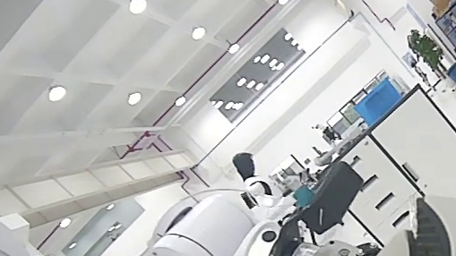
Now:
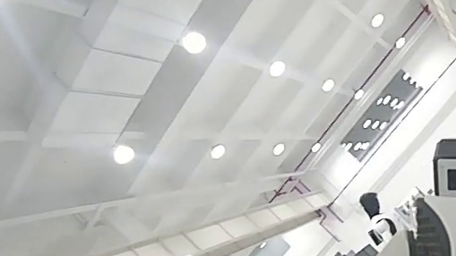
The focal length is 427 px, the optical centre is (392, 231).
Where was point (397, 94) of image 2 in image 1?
[277, 54]
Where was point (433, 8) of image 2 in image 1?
out of view
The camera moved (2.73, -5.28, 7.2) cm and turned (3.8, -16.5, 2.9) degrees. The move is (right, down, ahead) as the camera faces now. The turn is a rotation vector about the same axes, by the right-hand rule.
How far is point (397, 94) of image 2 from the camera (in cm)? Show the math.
Match in image 1: (277, 54)
Lens distortion: small
Without the rotation = (277, 54) rotated by (-3.8, 16.5, -2.9) degrees = (396, 95)
Shift in x = 396 - 397 = -1 px, too small to triangulate
Depth ~ 676.6 cm
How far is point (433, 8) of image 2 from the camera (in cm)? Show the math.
Match in image 1: out of view, so can't triangulate
Depth ~ 646.3 cm
